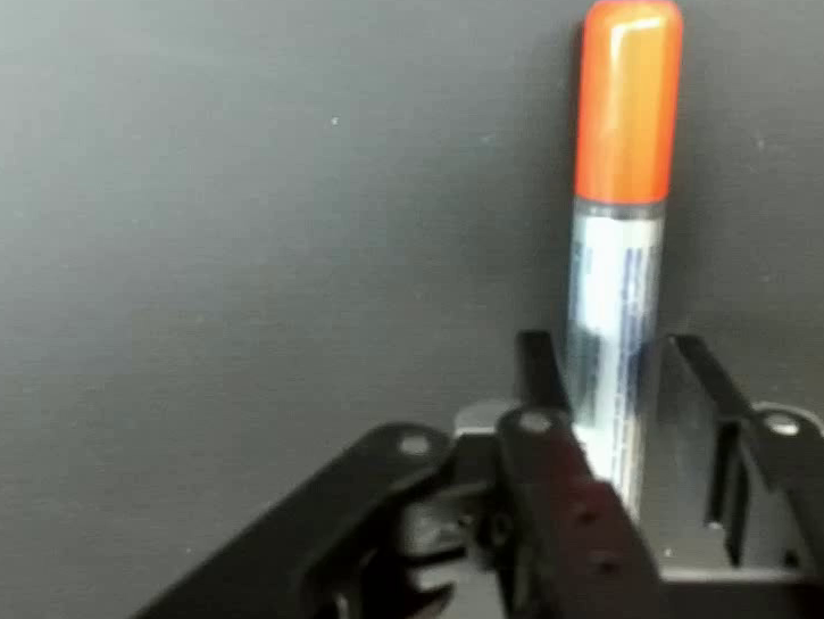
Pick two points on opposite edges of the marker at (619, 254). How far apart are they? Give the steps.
True size ≈ 1.8 cm
Edges: (571, 252), (661, 257)
Apparent size = √((661 − 571)² + (257 − 252)²) = 90 px
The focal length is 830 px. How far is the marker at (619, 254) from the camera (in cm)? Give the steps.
Depth = focal length × true size ÷ apparent size = 830 × 1.8 ÷ 90 = 16.6 cm
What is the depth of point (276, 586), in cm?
9.1
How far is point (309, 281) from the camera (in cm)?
18.5
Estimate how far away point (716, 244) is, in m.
0.181
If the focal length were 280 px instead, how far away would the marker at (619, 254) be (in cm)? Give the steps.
Depth = focal length × true size ÷ apparent size = 280 × 1.8 ÷ 90 = 5.6 cm
